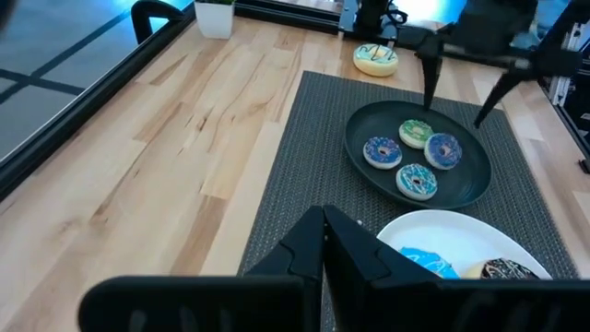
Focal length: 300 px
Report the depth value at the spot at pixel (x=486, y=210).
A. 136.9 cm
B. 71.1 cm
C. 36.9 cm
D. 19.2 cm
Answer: C
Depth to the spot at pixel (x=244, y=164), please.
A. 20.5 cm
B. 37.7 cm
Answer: B
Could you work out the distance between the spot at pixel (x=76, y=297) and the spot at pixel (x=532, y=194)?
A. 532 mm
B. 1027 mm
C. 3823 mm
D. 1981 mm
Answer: A
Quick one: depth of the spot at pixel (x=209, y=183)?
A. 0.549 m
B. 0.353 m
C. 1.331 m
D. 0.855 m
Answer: B
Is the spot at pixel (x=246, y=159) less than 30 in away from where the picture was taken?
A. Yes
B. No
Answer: A
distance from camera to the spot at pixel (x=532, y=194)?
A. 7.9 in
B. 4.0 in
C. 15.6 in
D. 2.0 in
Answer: C
